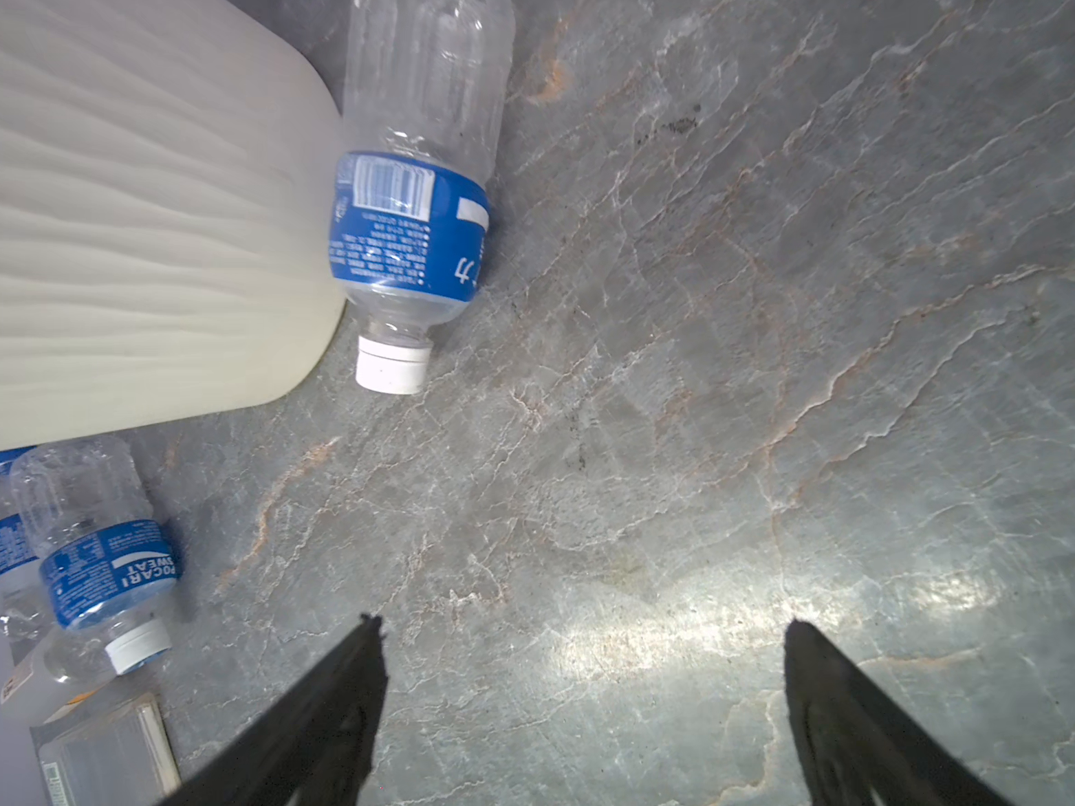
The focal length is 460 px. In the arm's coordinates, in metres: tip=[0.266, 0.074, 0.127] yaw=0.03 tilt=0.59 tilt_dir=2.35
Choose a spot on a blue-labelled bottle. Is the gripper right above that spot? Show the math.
Blue-labelled bottle: at (87, 512)
Spot straight below the gripper: (689, 497)
Gap right in the image ≈ -0.415 m
Gap up in the image ≈ -0.044 m
Image right, in the arm's axes = (cos(yaw), sin(yaw)) = (cos(0.03), sin(0.03)) = (1.000, 0.030)
Image up, in the arm's axes = (-sin(yaw), cos(yaw)) = (-0.030, 1.000)
Move = gap right × image right + gap up × image up = -0.415 × (1.000, 0.030) + (-0.044) × (-0.030, 1.000) = (-0.414, -0.056) m
Goal = tip + move = (0.266, 0.074) + (-0.414, -0.056) = (-0.148, 0.018) m
Distance to move = √((-0.414)² + (-0.056)²) = 0.418 m
Lined up (within 0.02 m)? 0.418 ≥ 0.02, so no
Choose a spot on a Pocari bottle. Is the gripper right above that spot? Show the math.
Pocari bottle: at (431, 36)
Spot straight below the gripper: (689, 497)
Gap right in the image ≈ -0.084 m
Gap up in the image ≈ 0.168 m
Image right, in the arm's axes = (cos(yaw), sin(yaw)) = (cos(0.03), sin(0.03)) = (1.000, 0.030)
Image up, in the arm's axes = (-sin(yaw), cos(yaw)) = (-0.030, 1.000)
Move = gap right × image right + gap up × image up = -0.084 × (1.000, 0.030) + 0.168 × (-0.030, 1.000) = (-0.089, 0.165) m
Goal = tip + move = (0.266, 0.074) + (-0.089, 0.165) = (0.177, 0.239) m
Distance to move = √((-0.089)² + 0.165²) = 0.187 m
Lined up (within 0.02 m)? 0.187 ≥ 0.02, so no
